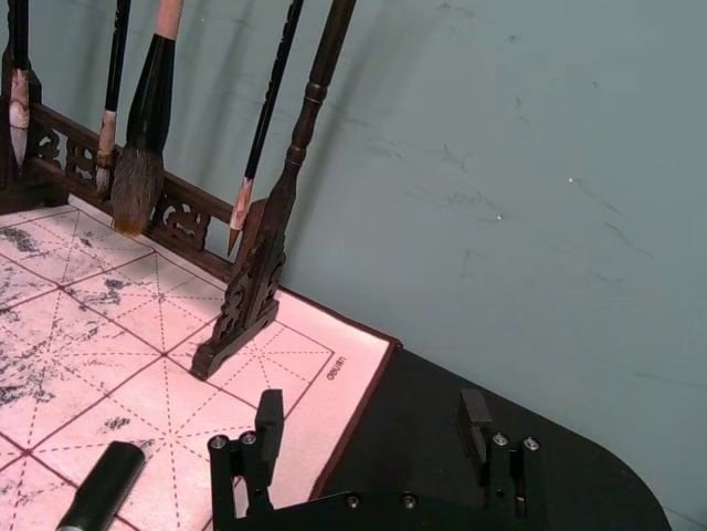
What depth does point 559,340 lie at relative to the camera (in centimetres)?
38.1

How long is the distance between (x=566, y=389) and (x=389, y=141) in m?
0.274

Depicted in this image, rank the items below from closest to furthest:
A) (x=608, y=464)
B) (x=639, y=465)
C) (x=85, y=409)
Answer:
(x=85, y=409), (x=608, y=464), (x=639, y=465)

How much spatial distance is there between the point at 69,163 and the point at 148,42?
5.57 inches

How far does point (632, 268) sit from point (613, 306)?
36mm

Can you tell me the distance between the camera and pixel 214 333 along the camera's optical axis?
0.982ft

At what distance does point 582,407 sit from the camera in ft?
1.287

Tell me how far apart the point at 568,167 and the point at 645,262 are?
0.322 feet

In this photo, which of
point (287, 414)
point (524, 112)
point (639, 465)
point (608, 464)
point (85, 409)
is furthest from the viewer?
point (639, 465)

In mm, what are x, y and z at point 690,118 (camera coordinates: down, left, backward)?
(-104, -240, -305)

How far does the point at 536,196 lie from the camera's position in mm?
351

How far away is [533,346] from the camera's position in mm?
390

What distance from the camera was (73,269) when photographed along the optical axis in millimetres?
350

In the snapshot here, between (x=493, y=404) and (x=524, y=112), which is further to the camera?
(x=493, y=404)

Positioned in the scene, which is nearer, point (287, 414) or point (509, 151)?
point (287, 414)

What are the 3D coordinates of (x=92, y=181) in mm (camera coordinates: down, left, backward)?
(-67, 207, -346)

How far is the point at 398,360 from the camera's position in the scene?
39.4 centimetres

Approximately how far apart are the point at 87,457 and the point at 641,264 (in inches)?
15.84

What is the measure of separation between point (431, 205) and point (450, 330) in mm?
119

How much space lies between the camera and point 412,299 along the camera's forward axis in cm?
41.0

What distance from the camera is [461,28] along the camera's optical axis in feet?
1.077

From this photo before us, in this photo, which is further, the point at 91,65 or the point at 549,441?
the point at 91,65

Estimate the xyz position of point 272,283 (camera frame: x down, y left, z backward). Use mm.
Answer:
(14, 63, -348)
